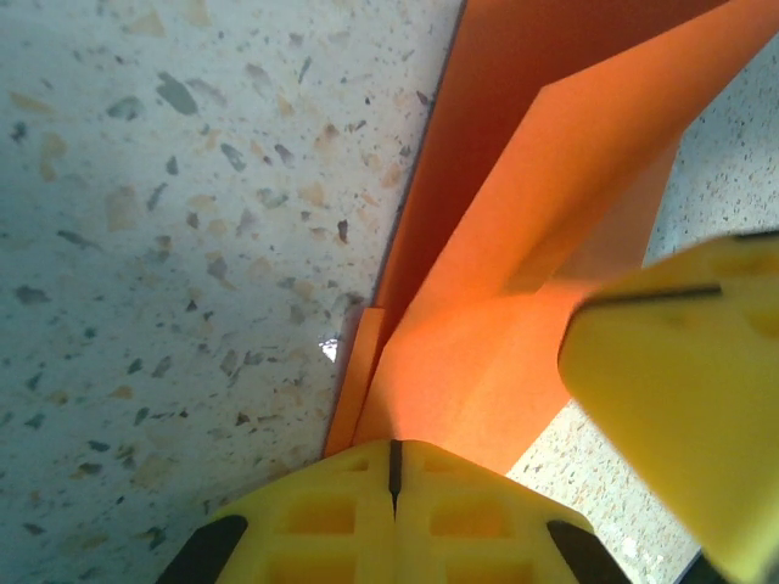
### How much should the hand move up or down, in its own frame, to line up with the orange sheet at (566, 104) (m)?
Up 0.066 m.

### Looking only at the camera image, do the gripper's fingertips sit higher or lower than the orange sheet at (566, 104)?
Lower.

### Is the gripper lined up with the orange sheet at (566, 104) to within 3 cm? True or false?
False.

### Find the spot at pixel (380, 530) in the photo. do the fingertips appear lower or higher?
Higher.

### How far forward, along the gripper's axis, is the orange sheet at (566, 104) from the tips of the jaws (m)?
0.006 m.

